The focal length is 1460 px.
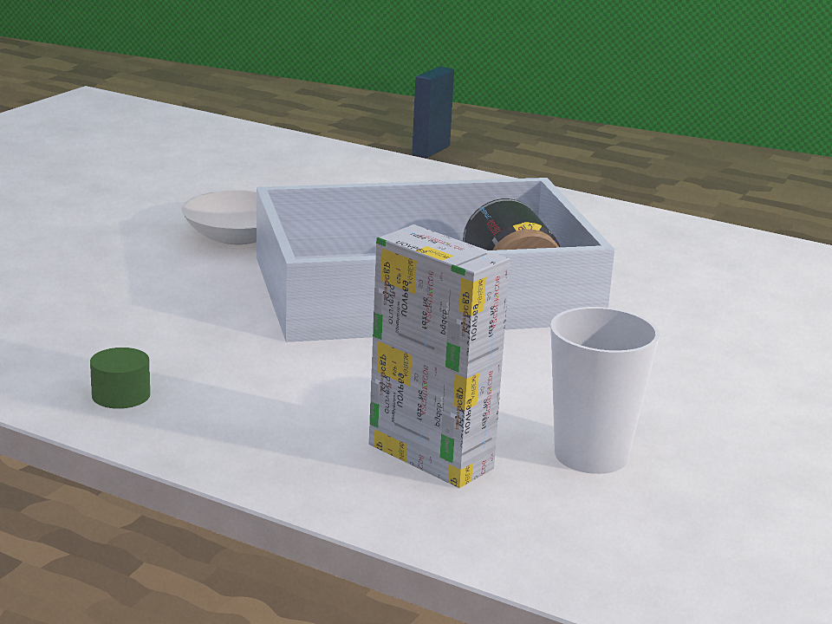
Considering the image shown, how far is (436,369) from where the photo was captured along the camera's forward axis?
105.1cm

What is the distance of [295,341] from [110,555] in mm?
1026

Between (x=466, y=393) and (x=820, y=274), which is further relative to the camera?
(x=820, y=274)

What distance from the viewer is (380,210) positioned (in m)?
1.463

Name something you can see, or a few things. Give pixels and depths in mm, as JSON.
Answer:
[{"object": "cup", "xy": [599, 385], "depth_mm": 1060}, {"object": "box", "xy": [438, 353], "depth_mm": 1045}]

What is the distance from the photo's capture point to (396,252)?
3.427 feet

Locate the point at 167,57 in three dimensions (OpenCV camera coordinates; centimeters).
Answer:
(-82.5, -84.5, 484.1)

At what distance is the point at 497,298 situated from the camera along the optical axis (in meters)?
1.031

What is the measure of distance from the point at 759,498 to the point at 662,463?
0.080 meters

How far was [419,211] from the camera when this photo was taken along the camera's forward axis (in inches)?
57.98

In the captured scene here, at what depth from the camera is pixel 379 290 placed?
1.068 metres

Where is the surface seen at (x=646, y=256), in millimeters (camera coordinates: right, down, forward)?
(240, -57, 1514)

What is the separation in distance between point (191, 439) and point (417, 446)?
176 millimetres

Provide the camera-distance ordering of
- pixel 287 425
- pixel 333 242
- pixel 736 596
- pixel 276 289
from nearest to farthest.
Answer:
pixel 736 596
pixel 287 425
pixel 276 289
pixel 333 242

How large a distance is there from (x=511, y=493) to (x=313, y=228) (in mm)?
475

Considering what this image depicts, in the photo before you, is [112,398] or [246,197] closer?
[112,398]

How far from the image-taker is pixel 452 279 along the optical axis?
101.5 cm

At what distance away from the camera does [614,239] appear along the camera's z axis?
1556mm
